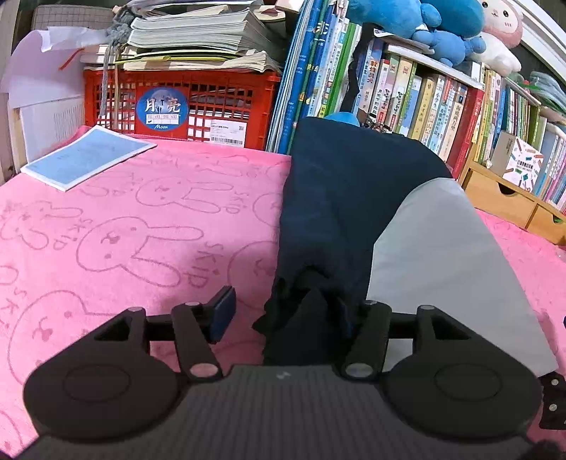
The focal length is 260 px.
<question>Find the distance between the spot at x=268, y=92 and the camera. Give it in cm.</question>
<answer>34.9</answer>
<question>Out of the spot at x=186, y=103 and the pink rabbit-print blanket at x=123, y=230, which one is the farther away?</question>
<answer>spot at x=186, y=103</answer>
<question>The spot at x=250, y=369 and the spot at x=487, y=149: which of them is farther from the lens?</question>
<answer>spot at x=487, y=149</answer>
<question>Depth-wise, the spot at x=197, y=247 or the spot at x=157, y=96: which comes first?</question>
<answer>spot at x=197, y=247</answer>
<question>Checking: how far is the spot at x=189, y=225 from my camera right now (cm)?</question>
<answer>22.3</answer>
